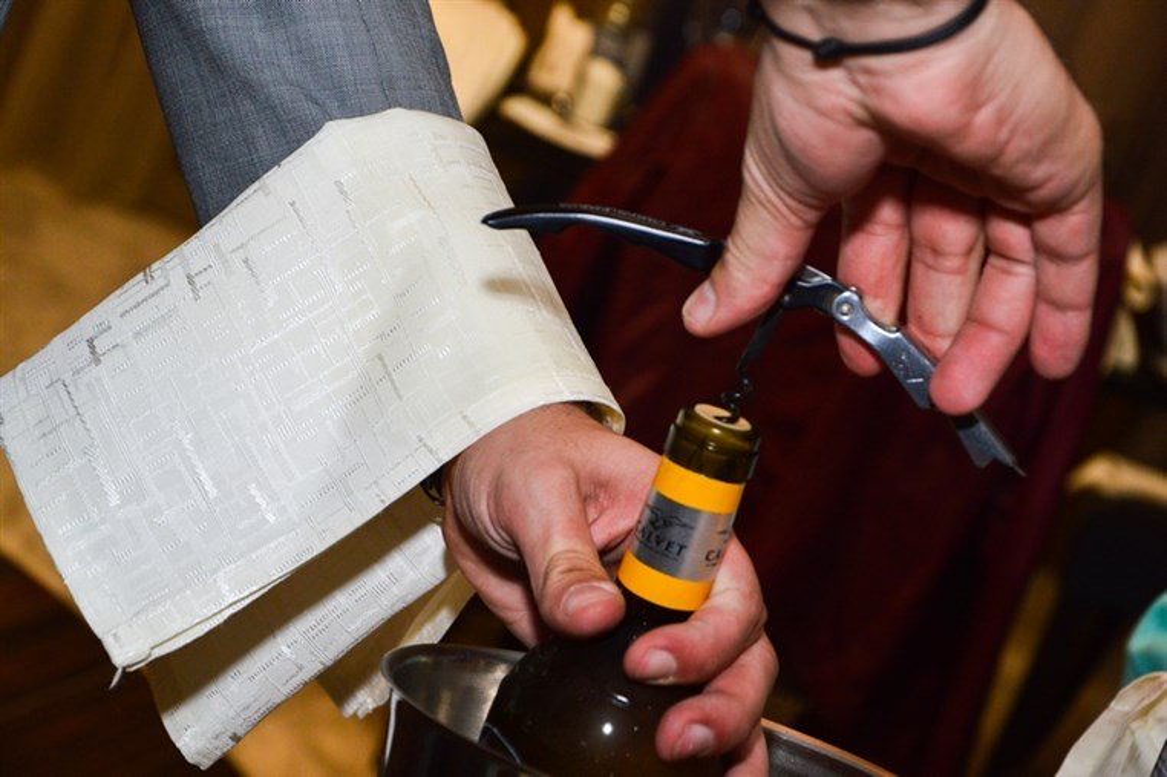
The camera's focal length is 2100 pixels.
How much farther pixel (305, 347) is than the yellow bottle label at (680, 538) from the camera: 9.7 centimeters.
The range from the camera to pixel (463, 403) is 64.9 centimeters.
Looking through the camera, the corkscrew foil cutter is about 60.2 centimeters away.
